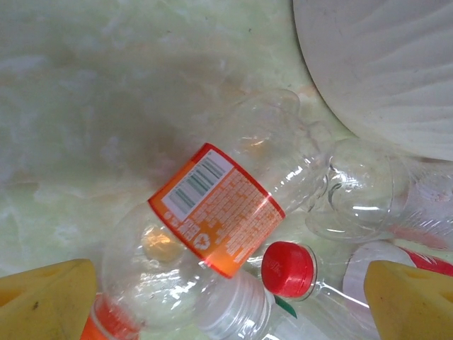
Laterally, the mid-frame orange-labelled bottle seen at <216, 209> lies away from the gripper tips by 6 mm left.
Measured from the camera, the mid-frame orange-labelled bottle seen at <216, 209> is 119 mm away.
